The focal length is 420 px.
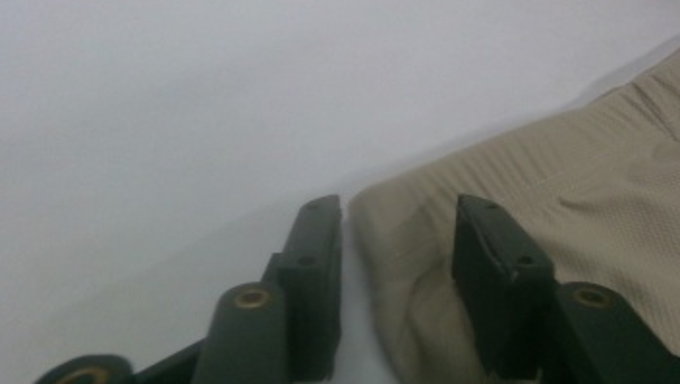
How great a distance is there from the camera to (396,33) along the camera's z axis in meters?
0.164

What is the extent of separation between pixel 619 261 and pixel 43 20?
18.6 cm

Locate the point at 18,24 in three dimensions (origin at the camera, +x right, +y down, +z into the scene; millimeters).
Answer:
(-96, -50, 129)

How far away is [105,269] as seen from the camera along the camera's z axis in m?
0.098

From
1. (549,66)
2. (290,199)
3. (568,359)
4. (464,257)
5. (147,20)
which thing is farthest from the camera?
(549,66)

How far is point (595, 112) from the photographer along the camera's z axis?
0.530ft

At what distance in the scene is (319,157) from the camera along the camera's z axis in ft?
0.410

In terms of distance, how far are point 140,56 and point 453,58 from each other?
0.366 ft

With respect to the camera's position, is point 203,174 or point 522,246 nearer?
point 522,246

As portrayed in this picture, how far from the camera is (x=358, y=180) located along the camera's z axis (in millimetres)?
113

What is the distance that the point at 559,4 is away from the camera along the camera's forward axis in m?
0.196

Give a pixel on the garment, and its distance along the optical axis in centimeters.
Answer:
(623, 205), 13.4 centimeters

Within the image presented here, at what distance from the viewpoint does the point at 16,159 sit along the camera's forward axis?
108 millimetres

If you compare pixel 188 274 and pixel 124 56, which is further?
pixel 124 56

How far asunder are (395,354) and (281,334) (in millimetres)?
43

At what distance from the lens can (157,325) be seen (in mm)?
94

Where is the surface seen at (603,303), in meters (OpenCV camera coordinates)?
(0.041, 0.018, 0.063)

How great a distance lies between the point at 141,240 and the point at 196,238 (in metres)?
0.012
